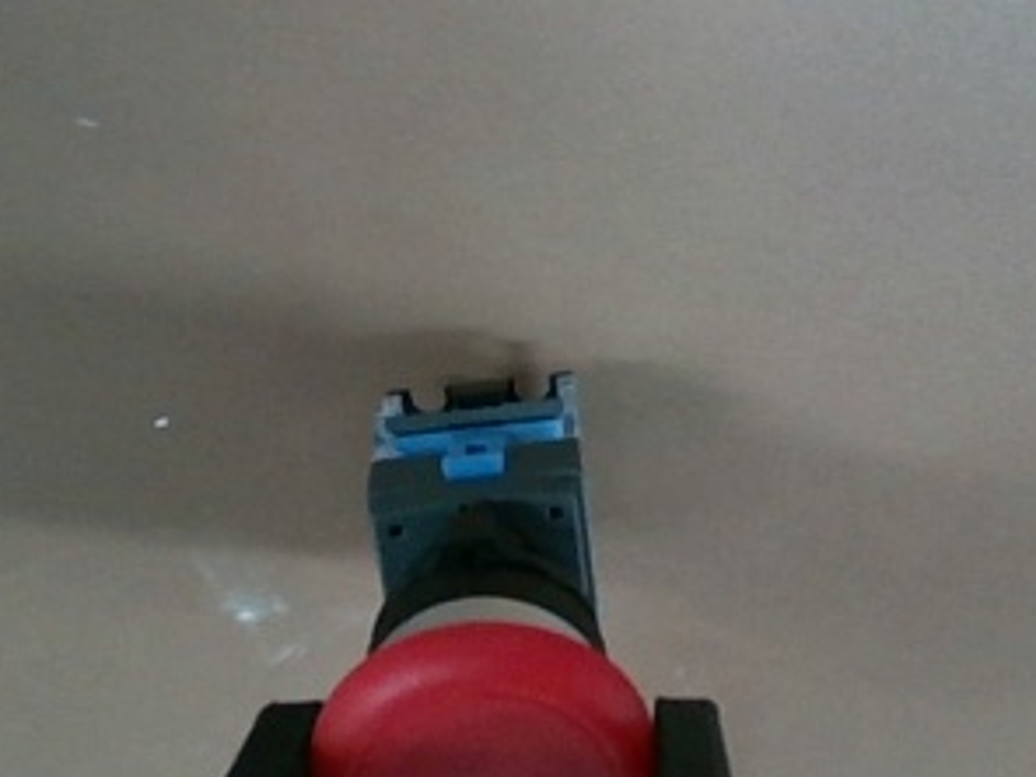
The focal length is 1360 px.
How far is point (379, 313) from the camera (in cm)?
21.9
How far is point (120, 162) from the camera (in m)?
0.207
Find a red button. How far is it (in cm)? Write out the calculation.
Location: (481, 750)
Endpoints: (316, 775), (649, 775)
Apparent size = 649 - 316 = 333 px
Real size ≈ 3.5 cm
Distance from the camera = focal length × real size / apparent size = 1360 × 3.5 / 333 = 14.3 cm
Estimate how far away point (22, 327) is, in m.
0.215
